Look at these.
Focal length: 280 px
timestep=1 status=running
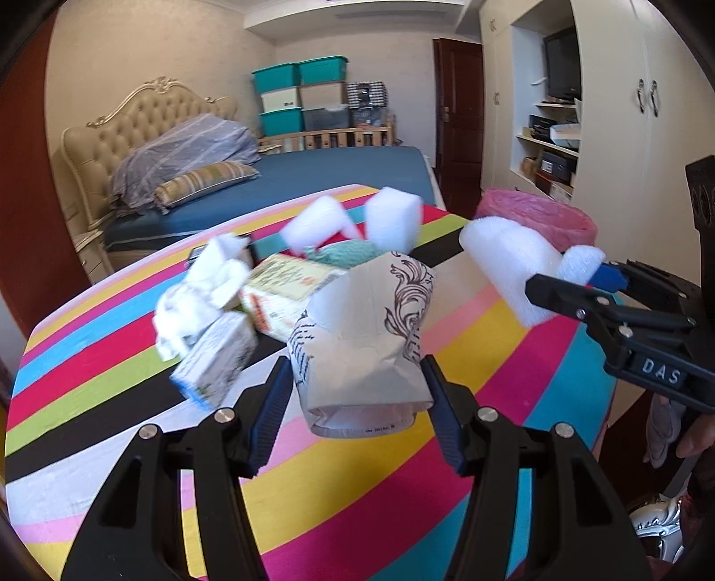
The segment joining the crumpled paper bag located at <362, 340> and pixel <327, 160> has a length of 1.748 m.
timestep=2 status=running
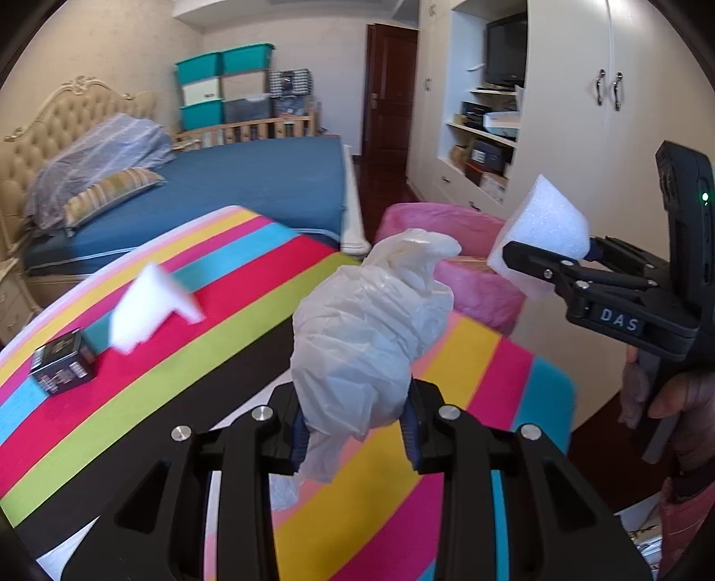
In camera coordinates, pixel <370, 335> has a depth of 0.083 m.
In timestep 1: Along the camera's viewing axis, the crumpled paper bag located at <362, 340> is 0.093 m out.
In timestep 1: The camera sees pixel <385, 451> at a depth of 0.148 m.
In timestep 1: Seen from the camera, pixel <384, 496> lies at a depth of 0.125 m.
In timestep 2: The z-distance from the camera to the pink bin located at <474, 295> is 0.287 m.
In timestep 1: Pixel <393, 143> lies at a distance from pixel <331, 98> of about 0.965 m.
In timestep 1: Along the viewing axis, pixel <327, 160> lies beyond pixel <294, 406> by 1.424 m.
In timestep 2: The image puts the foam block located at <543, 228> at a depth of 0.141 m.
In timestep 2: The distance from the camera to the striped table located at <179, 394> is 0.177 m.
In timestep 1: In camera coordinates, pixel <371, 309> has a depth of 0.101 m.
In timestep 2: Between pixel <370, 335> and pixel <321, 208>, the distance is 0.776 m.
